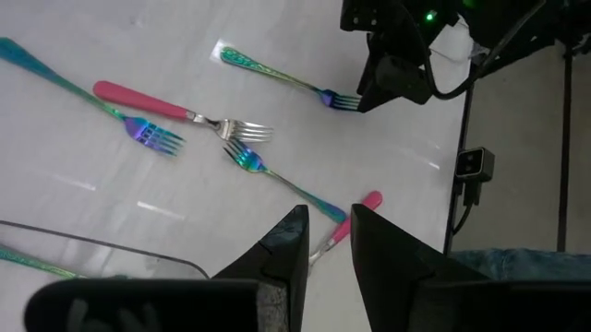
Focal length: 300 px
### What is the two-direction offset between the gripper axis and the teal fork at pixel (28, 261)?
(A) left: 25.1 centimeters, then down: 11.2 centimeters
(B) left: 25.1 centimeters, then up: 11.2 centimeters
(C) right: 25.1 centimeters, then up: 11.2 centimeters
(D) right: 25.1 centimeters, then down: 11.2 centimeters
(A)

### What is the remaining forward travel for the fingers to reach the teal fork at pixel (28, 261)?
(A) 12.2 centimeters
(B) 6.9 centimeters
(A)

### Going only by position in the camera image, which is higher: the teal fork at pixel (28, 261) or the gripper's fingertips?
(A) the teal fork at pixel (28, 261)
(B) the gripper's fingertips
(B)

